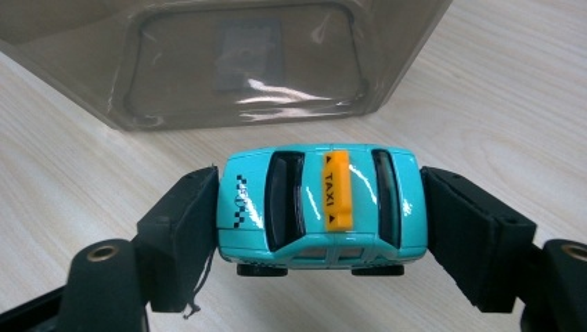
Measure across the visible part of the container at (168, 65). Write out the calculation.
Physical size ≈ 18.9 cm
Edges: (21, 65), (409, 65)
Size in the image = 409 − 21 = 388 px
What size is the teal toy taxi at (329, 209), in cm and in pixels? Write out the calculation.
Physical size ≈ 5.8 cm
Edges: (217, 211), (424, 208)
Size in the image = √((424 − 217)² + (211 − 208)²) = 207 px
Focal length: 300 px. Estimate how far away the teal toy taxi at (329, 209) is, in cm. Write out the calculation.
Distance = focal length × physical size ÷ size in the image = 300 × 5.8 ÷ 207 = 8.4 cm
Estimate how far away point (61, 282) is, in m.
0.164
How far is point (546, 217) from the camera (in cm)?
17.5
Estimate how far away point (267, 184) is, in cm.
8.5
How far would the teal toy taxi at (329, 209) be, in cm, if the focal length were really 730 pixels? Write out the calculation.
Distance = focal length × physical size ÷ size in the image = 730 × 5.8 ÷ 207 = 20.5 cm
